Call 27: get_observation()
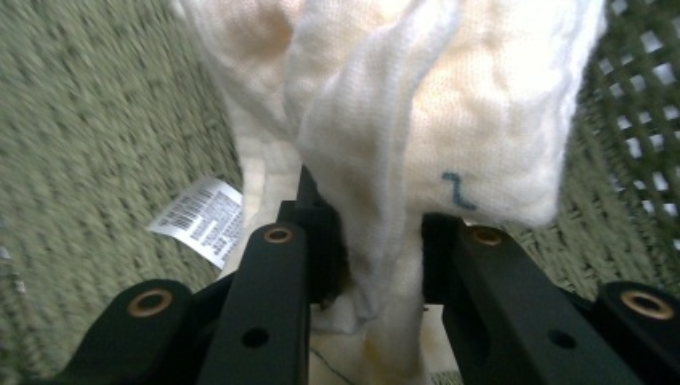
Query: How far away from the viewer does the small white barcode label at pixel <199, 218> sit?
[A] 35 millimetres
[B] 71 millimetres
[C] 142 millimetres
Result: C
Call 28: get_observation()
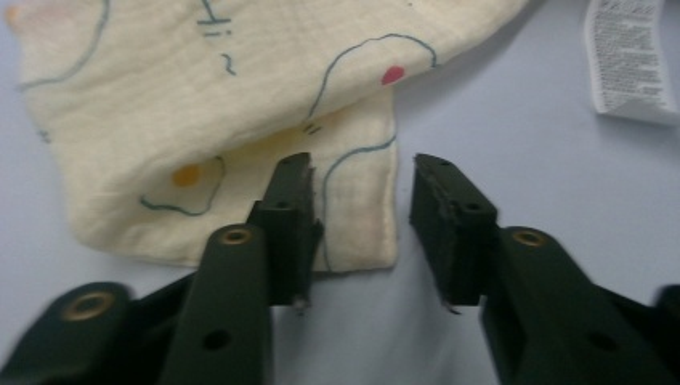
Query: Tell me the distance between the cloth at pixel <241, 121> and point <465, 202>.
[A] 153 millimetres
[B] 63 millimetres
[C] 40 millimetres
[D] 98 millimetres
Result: B
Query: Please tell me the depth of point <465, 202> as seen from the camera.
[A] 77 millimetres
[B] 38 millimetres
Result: A
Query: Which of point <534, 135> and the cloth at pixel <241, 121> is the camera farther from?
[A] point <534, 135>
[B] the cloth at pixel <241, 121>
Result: A
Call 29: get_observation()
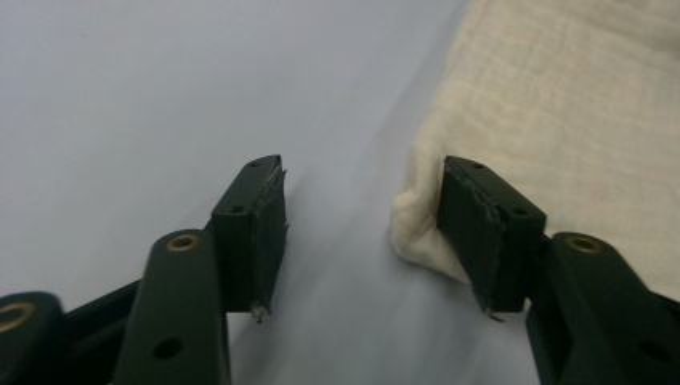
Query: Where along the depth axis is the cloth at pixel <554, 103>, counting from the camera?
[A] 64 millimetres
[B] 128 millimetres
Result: B
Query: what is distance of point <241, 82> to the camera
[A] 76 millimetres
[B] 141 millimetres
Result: B
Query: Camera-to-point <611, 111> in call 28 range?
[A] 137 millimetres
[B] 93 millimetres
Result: A
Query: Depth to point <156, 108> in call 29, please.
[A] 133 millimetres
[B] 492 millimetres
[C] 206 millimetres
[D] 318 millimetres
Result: A
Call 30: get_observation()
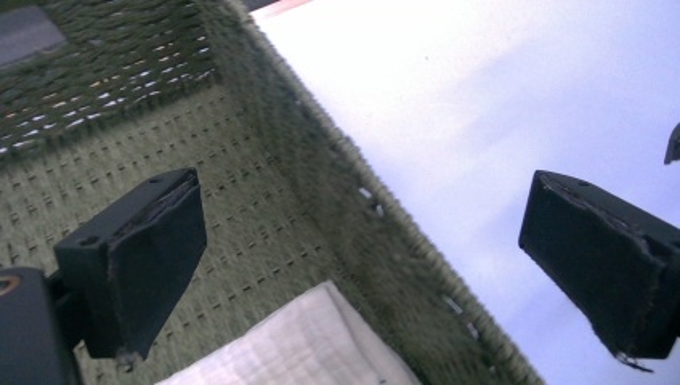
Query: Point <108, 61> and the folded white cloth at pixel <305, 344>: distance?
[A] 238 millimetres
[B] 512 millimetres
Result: A
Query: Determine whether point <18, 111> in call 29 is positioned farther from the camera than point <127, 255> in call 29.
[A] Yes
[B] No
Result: A
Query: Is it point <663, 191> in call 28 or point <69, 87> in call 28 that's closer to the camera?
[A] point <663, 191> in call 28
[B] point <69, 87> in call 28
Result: B
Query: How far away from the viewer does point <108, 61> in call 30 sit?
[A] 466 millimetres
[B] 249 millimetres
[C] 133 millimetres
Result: B
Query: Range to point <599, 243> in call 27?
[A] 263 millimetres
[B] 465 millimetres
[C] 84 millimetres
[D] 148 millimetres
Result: D
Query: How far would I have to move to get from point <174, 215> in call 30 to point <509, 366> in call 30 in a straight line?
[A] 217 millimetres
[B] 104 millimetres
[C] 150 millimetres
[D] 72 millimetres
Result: B
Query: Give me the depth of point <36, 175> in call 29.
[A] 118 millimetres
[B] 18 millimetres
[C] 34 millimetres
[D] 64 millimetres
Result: A
